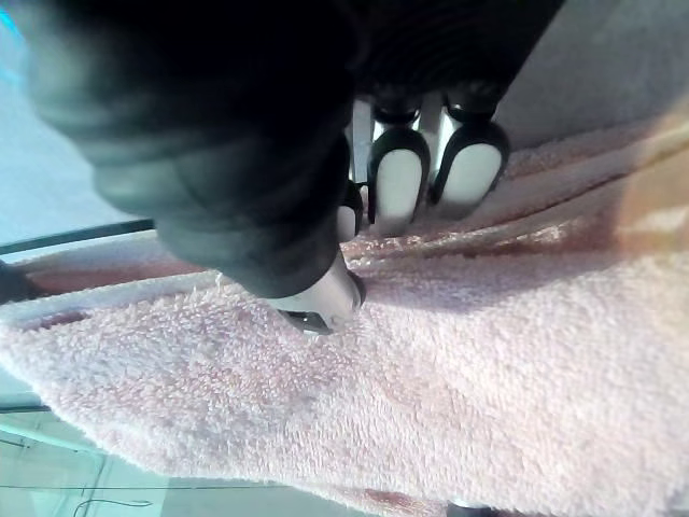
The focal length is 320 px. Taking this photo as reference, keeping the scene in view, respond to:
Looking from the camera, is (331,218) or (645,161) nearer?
(331,218)

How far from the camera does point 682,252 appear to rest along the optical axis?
0.441ft

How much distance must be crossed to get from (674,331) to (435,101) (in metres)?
0.146

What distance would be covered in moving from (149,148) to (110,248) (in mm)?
124

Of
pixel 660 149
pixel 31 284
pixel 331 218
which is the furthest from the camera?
pixel 31 284

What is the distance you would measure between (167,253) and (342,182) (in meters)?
0.090

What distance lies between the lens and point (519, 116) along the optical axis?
10.0cm

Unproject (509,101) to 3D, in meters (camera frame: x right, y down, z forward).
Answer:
(0.052, -0.050, 0.096)

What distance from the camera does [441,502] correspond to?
146 millimetres

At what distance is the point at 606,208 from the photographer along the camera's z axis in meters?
0.132

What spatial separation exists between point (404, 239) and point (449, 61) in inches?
2.98

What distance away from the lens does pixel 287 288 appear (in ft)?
0.277

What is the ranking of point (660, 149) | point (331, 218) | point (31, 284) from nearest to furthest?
point (331, 218) < point (660, 149) < point (31, 284)

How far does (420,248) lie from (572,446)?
107mm

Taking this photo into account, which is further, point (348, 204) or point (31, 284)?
point (31, 284)

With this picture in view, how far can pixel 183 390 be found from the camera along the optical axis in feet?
0.432

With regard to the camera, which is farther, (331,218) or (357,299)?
(357,299)

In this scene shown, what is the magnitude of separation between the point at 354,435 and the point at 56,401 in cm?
12.3

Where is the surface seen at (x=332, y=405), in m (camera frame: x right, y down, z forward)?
(-0.001, 0.058, 0.141)

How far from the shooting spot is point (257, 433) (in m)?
0.139

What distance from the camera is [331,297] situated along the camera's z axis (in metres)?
0.103

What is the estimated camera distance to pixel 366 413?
0.140m

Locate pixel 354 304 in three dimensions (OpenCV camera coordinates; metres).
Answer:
(0.007, 0.012, 0.119)
